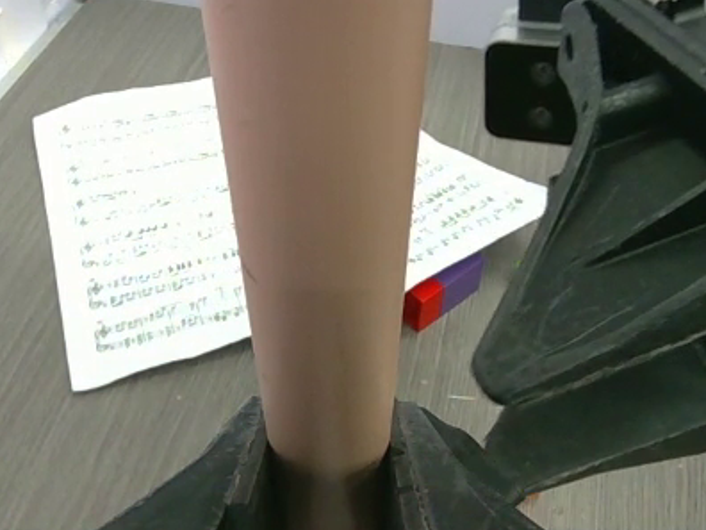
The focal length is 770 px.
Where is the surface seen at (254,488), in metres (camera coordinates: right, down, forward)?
(-0.013, 0.030, 0.102)

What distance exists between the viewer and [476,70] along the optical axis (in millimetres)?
706

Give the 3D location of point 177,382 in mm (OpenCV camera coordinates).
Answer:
(-110, 74, 478)

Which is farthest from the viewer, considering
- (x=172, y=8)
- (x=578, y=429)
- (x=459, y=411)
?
(x=172, y=8)

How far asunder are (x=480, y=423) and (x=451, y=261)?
0.341 feet

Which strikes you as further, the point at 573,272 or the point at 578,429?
the point at 578,429

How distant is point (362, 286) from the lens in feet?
0.26

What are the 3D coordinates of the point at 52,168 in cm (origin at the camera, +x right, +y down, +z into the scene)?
(-23.5, -7.5, 60.4)

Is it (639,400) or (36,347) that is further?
(36,347)

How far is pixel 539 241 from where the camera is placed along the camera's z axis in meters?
0.17

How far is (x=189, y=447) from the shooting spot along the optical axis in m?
0.45

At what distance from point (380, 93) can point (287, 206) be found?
0.01 metres

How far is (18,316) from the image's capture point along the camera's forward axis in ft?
1.68

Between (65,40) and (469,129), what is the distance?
38.6 cm

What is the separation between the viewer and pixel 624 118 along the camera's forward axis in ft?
0.61

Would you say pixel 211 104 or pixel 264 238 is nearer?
pixel 264 238

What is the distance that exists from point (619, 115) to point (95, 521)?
356 mm

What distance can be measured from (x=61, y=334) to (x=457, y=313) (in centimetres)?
26.2

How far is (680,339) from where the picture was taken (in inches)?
6.20

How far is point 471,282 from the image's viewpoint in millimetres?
517

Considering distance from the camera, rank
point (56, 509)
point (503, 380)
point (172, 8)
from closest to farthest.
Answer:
point (503, 380), point (56, 509), point (172, 8)

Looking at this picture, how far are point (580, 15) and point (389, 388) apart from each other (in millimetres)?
149

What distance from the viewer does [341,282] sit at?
78mm
